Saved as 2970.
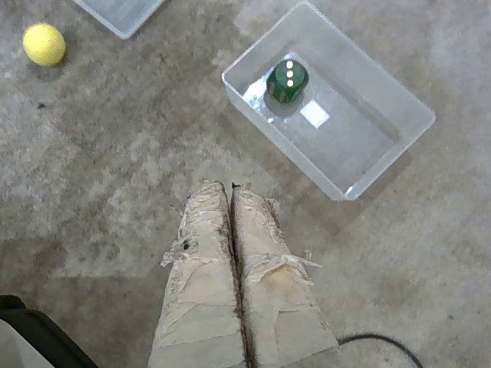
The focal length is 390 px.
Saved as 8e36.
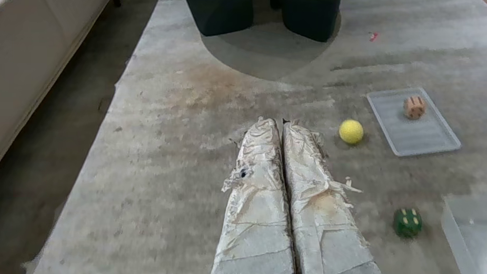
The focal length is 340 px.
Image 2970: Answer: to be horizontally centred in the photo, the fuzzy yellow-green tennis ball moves right.
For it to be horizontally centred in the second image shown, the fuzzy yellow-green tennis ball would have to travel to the left.
